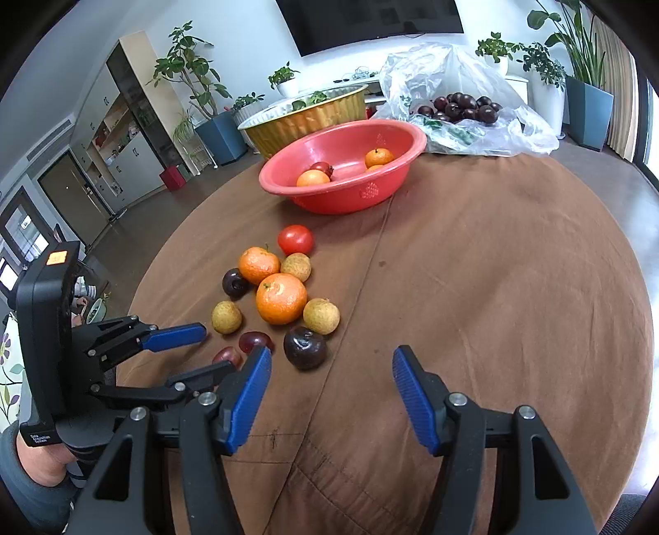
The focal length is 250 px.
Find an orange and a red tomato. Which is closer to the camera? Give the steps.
Orange: pixel (280, 294), depth ~ 17.7 cm
Red tomato: pixel (296, 238), depth ~ 22.3 cm
Compare the depths: 17.7 < 22.3
Answer: orange
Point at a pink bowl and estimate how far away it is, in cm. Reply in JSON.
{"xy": [342, 145], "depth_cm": 31.9}
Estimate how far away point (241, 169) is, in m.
1.984
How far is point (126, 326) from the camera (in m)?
0.163
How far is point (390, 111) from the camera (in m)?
0.309
